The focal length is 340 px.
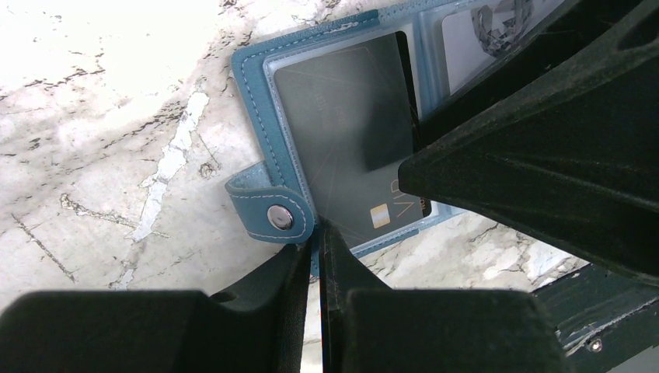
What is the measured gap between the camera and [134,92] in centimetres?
11.6

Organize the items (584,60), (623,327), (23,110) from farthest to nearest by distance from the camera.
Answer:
(623,327) → (23,110) → (584,60)

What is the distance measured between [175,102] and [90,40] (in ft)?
0.099

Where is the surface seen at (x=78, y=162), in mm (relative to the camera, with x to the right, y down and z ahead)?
(-90, -10, 117)

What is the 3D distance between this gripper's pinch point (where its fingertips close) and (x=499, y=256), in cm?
11.9

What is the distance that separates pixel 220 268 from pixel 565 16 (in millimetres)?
156

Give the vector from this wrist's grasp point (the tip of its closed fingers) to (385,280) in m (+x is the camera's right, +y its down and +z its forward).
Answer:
(0.035, 0.029, 0.029)

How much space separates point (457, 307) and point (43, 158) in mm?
139

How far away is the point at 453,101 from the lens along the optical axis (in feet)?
0.443

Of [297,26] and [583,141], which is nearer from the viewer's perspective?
[583,141]

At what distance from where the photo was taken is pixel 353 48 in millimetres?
127

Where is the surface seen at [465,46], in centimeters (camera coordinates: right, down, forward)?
(5.3, -5.8, 13.3)

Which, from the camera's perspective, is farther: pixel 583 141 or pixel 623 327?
pixel 623 327

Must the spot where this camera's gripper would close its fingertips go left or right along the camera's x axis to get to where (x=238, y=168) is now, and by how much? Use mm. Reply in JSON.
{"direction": "left", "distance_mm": 31}

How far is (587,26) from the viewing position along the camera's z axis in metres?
0.101

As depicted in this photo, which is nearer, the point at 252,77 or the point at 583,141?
the point at 583,141

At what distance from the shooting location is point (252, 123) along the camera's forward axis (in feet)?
0.429

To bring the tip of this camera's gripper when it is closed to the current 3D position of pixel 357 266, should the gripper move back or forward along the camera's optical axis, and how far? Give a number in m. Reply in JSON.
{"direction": "back", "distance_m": 0.054}

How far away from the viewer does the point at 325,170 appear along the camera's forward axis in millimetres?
141

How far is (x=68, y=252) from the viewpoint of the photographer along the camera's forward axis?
12.6 cm

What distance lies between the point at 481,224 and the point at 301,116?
11.9cm

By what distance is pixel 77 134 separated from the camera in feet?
0.376

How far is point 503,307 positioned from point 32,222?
5.96 inches

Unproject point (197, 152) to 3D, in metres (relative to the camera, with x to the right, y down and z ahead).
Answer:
(-0.052, -0.015, 0.128)

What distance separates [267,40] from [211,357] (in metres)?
0.113

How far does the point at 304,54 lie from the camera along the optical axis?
0.123 m

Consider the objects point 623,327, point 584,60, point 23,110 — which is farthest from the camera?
point 623,327
